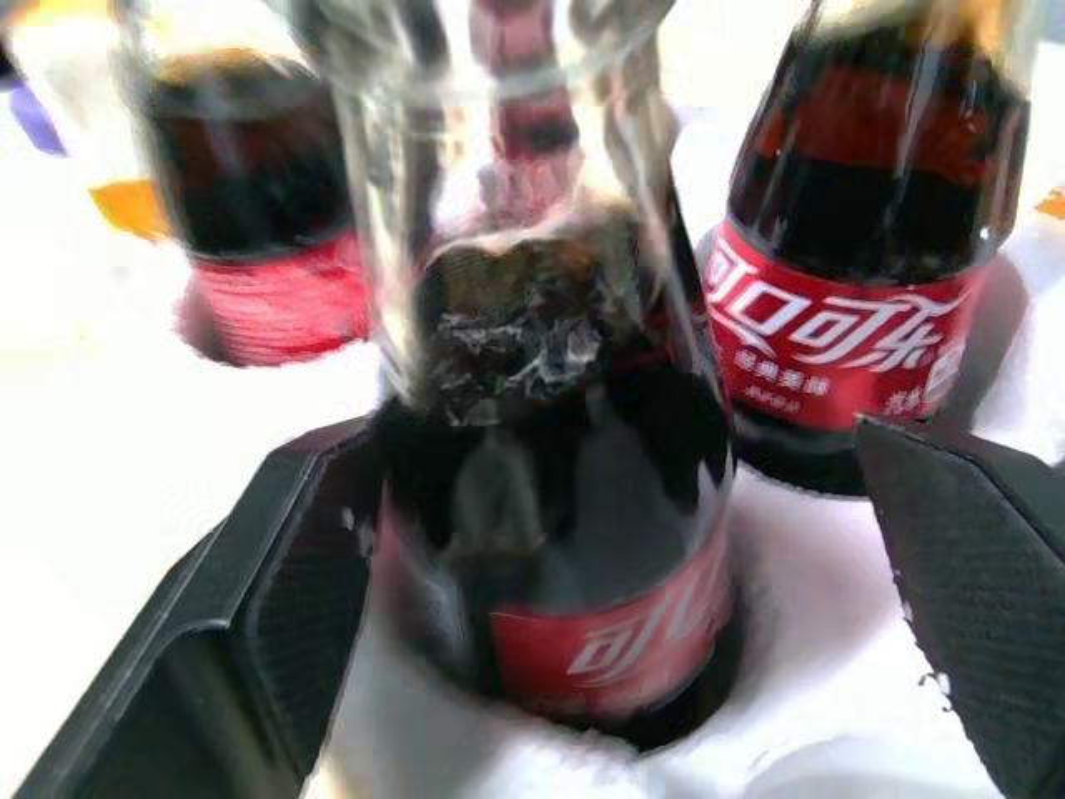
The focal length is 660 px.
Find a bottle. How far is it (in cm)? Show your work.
Position in the image: (877, 173)
Edge pixels: (731, 191), (987, 262)
Apparent size = sqrt((987 - 731)**2 + (262 - 191)**2) = 266 px
Physical size ~ 4.9 cm
Depth = focal length * physical size / apparent size = 660 * 4.9 / 266 = 12.2 cm
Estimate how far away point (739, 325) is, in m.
0.135
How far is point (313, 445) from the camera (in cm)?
8.1
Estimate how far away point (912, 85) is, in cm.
10.7
